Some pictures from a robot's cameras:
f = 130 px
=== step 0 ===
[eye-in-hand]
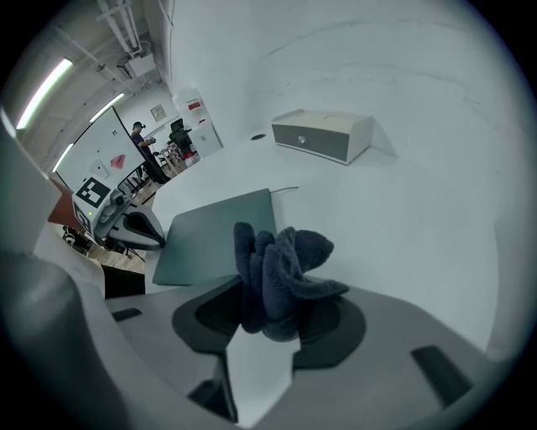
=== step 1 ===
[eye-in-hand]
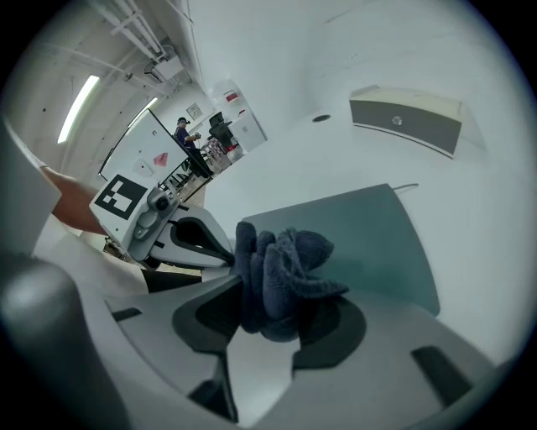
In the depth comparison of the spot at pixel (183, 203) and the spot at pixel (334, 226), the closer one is the spot at pixel (334, 226).
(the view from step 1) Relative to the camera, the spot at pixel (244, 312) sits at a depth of 81 millimetres.
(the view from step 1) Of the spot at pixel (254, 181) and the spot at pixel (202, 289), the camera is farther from the spot at pixel (254, 181).
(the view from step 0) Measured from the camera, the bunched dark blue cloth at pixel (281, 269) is 80 millimetres away.
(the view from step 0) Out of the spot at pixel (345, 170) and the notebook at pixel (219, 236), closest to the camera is the notebook at pixel (219, 236).
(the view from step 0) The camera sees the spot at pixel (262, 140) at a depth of 450 millimetres.
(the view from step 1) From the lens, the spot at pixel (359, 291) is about 81 millimetres away.
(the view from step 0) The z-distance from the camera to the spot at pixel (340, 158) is 229 millimetres.
